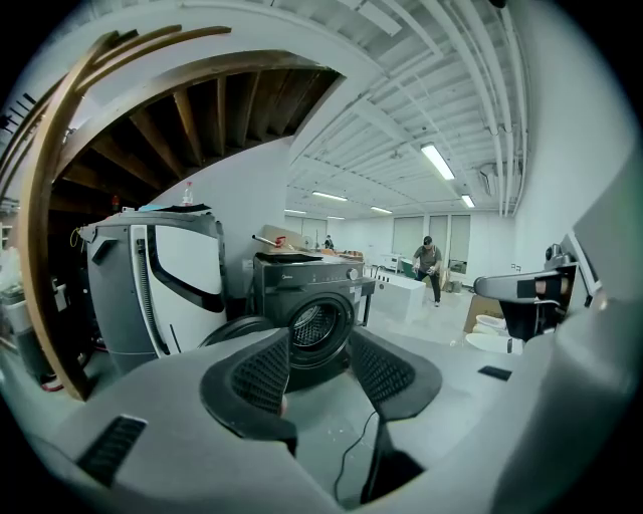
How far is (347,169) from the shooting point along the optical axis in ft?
11.835

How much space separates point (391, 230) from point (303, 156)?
15.435 feet

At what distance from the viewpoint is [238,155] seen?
1.795 metres

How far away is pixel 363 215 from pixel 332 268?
5.668 meters

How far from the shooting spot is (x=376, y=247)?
6.109 m

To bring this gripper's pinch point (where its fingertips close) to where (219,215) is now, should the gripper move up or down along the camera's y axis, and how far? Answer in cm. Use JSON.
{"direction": "up", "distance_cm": 57.7}

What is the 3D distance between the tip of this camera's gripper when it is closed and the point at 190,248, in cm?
85.9

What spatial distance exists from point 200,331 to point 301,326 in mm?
801

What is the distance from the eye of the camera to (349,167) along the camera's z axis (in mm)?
3498

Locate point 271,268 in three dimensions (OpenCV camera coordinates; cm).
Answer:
(-24.4, 7.0, 72.4)

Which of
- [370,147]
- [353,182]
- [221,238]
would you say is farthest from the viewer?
[353,182]

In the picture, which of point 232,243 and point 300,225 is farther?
point 300,225

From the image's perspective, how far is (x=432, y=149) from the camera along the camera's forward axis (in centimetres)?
169.0

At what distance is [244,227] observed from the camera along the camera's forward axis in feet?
6.579

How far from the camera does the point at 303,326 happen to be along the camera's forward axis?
122.9 cm

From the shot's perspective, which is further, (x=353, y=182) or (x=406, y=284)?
(x=353, y=182)

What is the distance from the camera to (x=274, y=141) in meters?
2.066

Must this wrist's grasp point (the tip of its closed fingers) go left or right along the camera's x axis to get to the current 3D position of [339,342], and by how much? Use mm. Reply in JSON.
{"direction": "right", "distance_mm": 120}

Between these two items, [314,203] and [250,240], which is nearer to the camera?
[250,240]

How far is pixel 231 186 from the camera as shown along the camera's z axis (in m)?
1.830

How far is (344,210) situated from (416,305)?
426.0 cm

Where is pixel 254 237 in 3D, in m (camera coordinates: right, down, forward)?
(-0.642, -0.163, 1.390)

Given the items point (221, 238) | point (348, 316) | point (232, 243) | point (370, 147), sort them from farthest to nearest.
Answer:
point (370, 147) → point (232, 243) → point (221, 238) → point (348, 316)

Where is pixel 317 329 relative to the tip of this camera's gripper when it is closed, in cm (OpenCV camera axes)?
(-3.6, 54.5, 102.2)

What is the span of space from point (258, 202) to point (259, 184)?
0.919ft

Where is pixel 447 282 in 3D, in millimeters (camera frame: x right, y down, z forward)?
(4461, 1004, 4447)

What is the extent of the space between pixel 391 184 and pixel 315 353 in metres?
4.663
